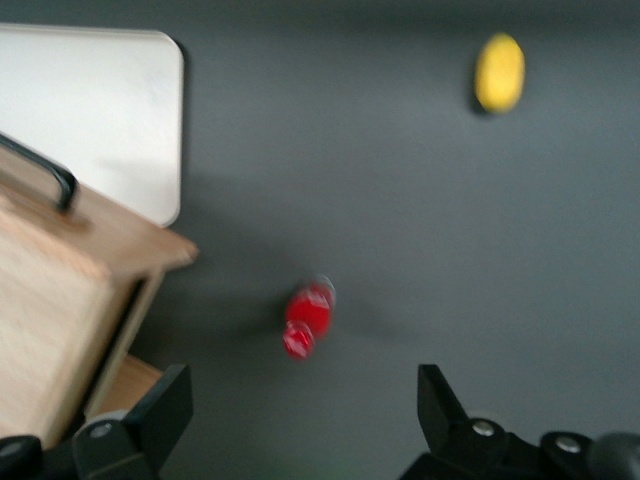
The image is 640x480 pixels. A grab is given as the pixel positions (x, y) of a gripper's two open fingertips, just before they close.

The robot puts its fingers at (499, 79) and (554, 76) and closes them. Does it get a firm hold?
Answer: No

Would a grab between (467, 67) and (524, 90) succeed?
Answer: Yes

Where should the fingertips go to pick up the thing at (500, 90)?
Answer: [[468, 75], [523, 75]]

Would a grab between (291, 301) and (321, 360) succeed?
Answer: Yes

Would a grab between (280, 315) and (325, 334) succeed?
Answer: Yes

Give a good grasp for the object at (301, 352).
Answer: [[286, 305], [323, 354]]

